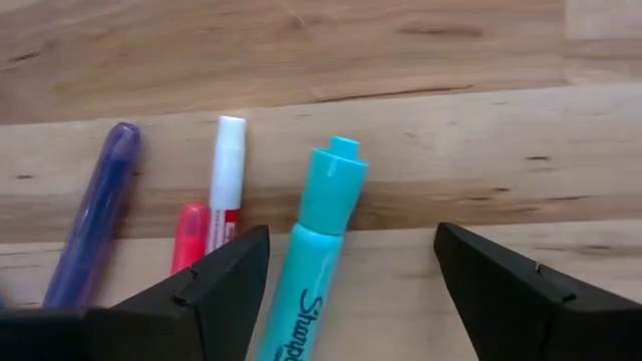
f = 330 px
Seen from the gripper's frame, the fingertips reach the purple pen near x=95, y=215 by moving nine centimetres to the left, one centimetre up and zero centimetres forward.
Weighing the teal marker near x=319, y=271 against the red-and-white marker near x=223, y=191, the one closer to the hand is the teal marker.
